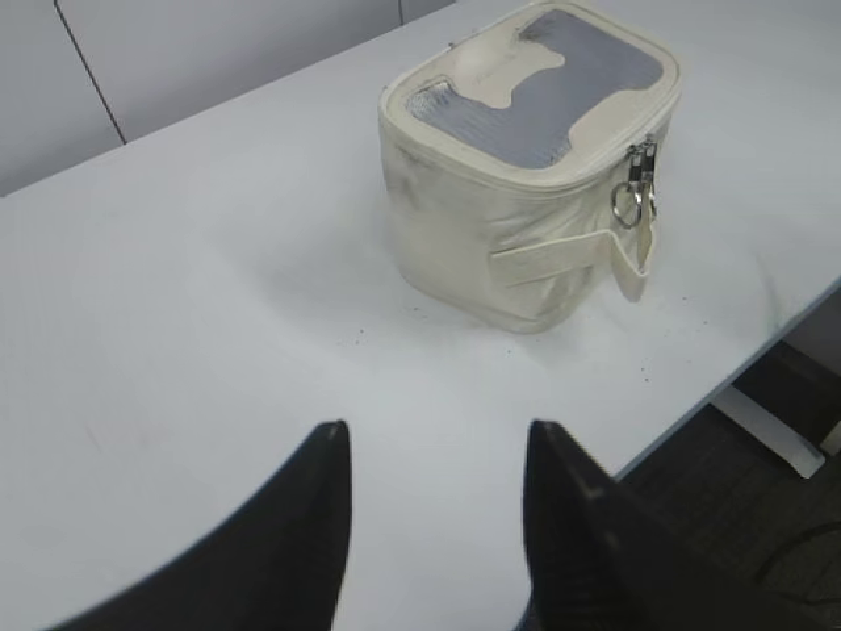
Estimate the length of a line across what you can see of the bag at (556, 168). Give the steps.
True span: about 17.9 cm
Edge pixels: (381, 138), (655, 186)
Span in the image = sqrt((655 - 381)^2 + (186 - 138)^2) = 278 px
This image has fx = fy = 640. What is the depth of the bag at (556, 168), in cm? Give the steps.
Distance = focal length * true span / span in the image = 640 * 17.9 / 278 = 41.2 cm
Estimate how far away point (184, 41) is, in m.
0.695
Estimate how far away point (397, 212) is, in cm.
44.3
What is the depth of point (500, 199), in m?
0.369
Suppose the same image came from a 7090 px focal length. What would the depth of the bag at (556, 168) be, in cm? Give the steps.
Distance = focal length * true span / span in the image = 7090 * 17.9 / 278 = 456.5 cm
